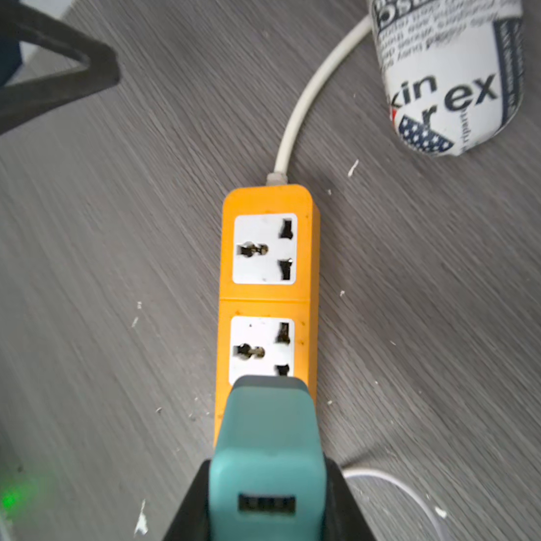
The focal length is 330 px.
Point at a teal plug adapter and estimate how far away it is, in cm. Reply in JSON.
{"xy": [262, 440], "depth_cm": 7.8}
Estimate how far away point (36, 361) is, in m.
0.248
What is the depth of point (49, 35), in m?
0.143
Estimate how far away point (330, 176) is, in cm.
19.5
